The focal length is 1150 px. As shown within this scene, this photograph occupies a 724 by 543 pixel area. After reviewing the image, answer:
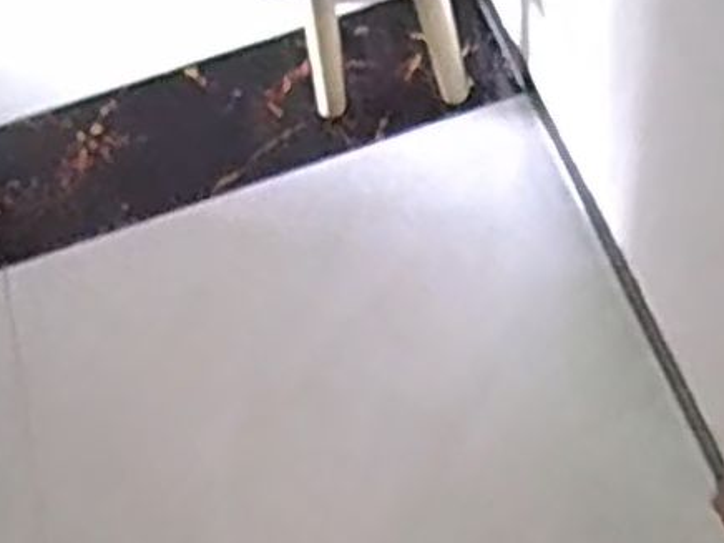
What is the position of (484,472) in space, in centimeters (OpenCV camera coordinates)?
(15.3, 24.7, 144.0)

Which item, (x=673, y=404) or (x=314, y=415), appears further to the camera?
(x=314, y=415)

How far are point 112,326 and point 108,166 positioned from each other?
23.0 cm

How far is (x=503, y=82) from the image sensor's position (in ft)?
5.702

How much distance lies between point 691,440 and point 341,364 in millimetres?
475

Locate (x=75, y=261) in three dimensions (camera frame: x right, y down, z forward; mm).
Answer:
(-401, -16, 1662)

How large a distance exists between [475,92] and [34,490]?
32.43 inches

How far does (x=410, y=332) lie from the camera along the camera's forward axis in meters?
1.553

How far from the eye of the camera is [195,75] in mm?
1716

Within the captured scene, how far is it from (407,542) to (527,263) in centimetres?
38.4

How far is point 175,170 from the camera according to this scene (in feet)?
5.482

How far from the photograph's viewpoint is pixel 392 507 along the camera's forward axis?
1.479 meters

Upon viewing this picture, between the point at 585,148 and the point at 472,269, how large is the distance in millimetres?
222

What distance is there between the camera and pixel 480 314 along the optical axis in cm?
151.6

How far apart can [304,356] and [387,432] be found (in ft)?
0.540

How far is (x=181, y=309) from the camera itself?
164.1 centimetres

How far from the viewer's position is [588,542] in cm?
138.6

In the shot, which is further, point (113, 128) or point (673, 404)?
point (113, 128)

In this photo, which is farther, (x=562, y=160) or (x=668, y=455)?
(x=562, y=160)

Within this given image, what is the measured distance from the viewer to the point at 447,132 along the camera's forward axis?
5.334 ft

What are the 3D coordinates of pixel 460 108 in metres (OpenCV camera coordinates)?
(0.144, -0.236, 1.645)
